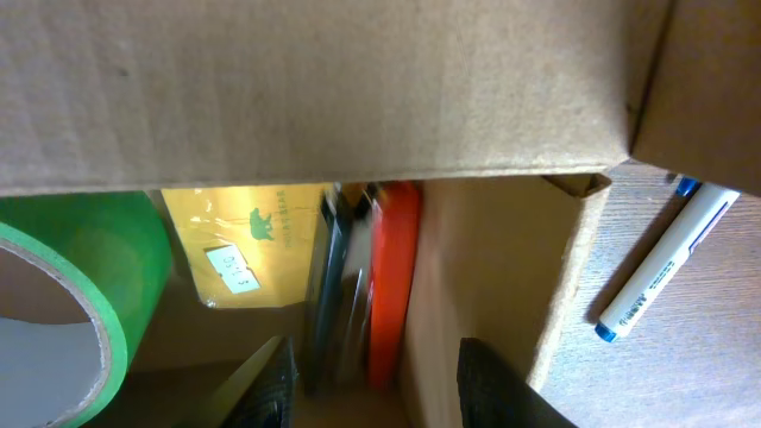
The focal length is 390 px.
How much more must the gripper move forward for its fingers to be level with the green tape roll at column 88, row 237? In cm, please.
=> around 1.8 cm
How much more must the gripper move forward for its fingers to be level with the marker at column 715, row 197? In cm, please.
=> around 10.1 cm
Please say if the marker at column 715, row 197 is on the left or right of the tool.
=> right
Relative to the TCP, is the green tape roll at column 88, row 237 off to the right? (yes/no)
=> no
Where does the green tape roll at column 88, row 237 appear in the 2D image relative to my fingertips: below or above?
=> above
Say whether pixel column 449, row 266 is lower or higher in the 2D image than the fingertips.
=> higher
